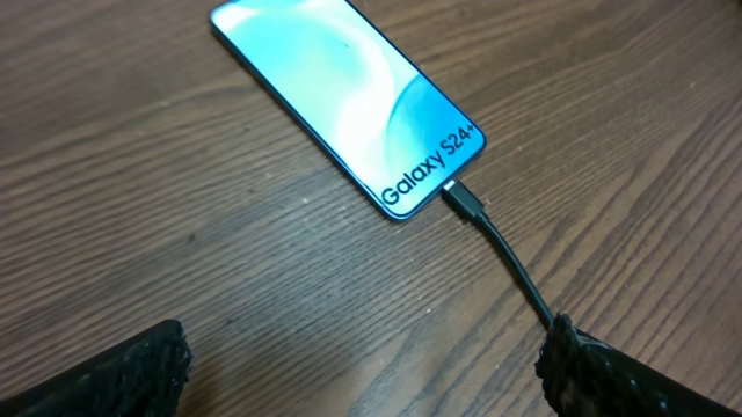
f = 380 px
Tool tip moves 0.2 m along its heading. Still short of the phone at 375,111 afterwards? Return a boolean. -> false
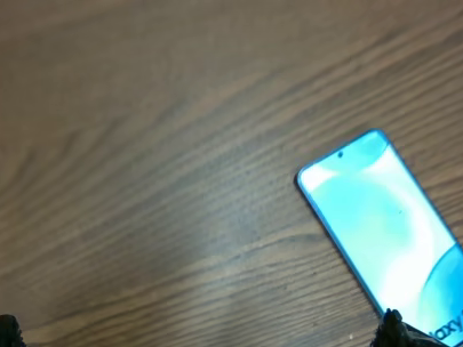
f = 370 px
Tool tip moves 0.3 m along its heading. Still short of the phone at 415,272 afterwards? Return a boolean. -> false
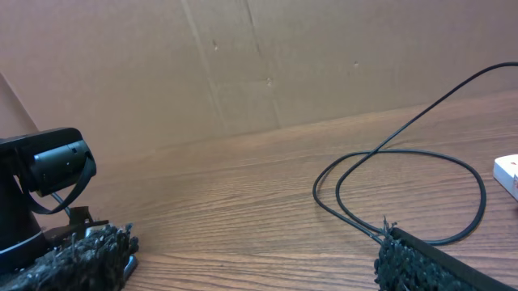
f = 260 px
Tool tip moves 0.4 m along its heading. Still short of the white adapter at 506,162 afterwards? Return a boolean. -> false
